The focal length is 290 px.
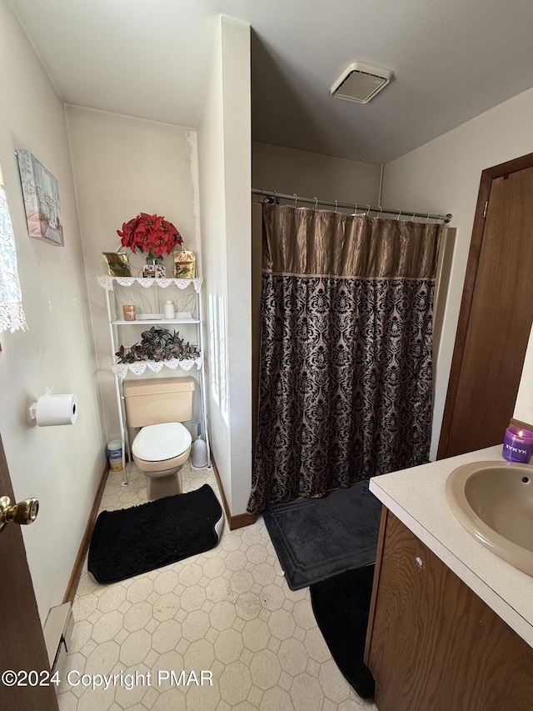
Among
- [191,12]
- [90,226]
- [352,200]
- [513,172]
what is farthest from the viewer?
[352,200]

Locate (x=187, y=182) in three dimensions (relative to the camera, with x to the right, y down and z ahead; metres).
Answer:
(-0.58, -1.27, 2.10)

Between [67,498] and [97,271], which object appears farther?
[97,271]

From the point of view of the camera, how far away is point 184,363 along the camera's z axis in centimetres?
208

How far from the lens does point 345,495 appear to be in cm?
200

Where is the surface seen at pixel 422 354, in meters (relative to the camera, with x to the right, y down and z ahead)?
(1.12, -0.01, 2.05)

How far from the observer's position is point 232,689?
1.06 m

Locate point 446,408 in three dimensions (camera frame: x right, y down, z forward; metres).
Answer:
(1.30, 0.39, 2.07)

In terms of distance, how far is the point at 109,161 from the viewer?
192cm

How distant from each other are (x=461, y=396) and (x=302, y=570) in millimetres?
1508

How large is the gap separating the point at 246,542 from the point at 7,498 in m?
1.36

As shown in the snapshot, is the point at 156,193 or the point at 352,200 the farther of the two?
the point at 352,200

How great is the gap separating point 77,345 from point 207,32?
1700 mm

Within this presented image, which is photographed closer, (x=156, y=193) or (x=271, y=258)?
(x=271, y=258)

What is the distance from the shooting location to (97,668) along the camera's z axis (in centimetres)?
111

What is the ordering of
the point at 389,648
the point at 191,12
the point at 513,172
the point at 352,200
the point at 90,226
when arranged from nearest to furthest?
the point at 389,648 → the point at 191,12 → the point at 513,172 → the point at 90,226 → the point at 352,200

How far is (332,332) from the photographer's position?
1.78 metres

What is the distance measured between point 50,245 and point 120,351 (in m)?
0.80

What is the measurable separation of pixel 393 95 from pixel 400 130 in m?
0.39

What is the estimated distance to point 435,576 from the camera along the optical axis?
73 cm

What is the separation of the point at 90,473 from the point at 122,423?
15.5 inches

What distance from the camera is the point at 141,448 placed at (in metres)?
1.82

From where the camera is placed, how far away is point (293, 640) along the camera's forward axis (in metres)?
1.21
